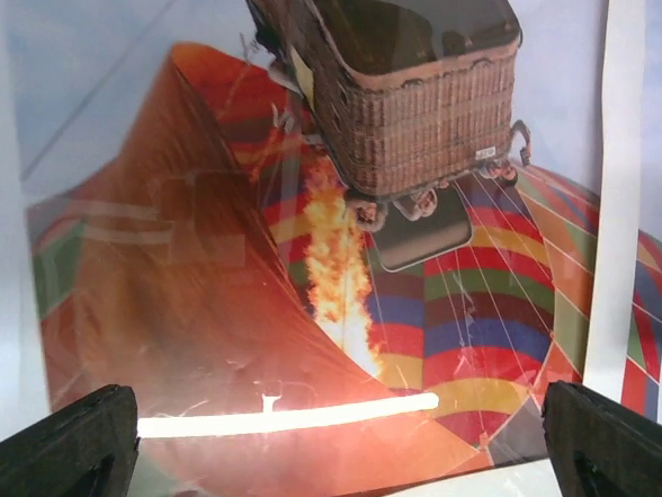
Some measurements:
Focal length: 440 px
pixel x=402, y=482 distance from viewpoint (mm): 179
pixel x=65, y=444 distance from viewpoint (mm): 72
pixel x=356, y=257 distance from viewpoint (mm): 163
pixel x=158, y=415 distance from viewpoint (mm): 151
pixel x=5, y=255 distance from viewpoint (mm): 135
